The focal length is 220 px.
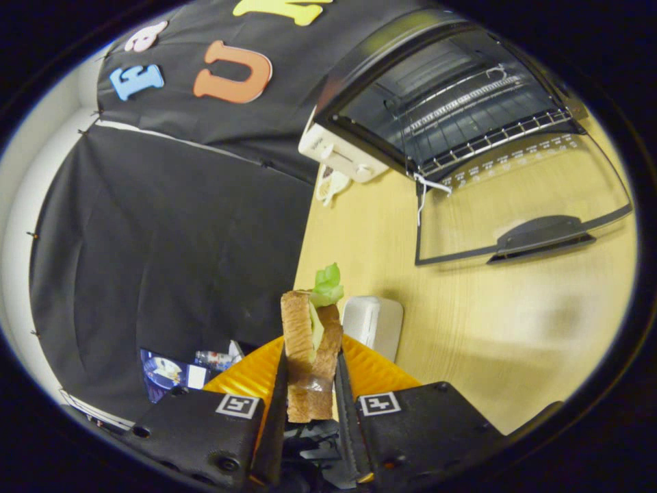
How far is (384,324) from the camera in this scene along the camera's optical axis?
245mm

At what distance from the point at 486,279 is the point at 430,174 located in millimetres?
180

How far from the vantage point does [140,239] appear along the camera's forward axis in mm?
638

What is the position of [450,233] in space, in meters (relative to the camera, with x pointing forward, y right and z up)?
(0.261, 0.159, 0.020)

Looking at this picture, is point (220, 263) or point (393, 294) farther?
point (220, 263)

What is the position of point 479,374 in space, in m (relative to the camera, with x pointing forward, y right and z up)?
(0.154, 0.161, -0.147)

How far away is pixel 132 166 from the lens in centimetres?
61.2

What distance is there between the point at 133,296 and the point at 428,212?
0.981m

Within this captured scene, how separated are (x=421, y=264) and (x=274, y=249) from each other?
2.350 feet

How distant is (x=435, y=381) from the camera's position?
19.1 centimetres

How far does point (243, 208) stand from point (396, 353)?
0.810m

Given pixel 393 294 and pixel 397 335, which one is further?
pixel 393 294

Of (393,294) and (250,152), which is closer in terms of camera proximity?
(393,294)

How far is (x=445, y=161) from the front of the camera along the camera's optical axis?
0.841 ft

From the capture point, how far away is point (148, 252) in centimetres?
65.3

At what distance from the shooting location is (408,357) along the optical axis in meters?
0.240

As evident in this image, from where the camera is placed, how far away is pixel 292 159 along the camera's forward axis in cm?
85.6
